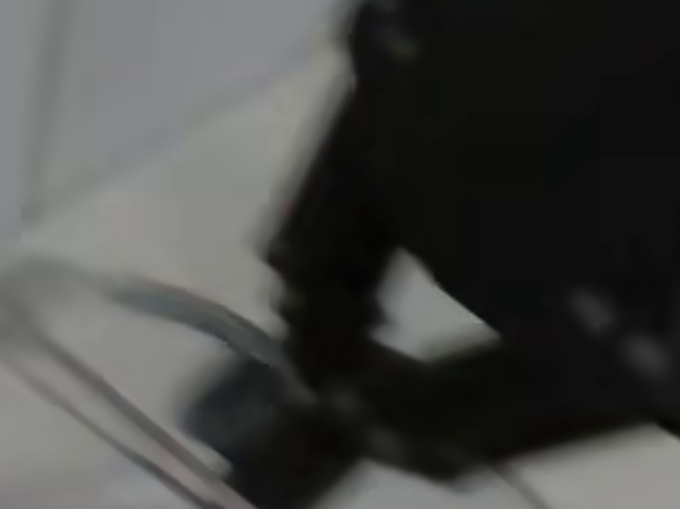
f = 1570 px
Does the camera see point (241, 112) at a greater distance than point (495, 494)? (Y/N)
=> Y.
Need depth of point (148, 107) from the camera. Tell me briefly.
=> The distance from the camera to point (148, 107) is 580 mm.
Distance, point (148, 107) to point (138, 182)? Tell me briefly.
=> Going straight from point (148, 107) to point (138, 182) covers 29 mm.
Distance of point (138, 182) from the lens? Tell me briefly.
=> Point (138, 182) appears at a camera distance of 586 mm.
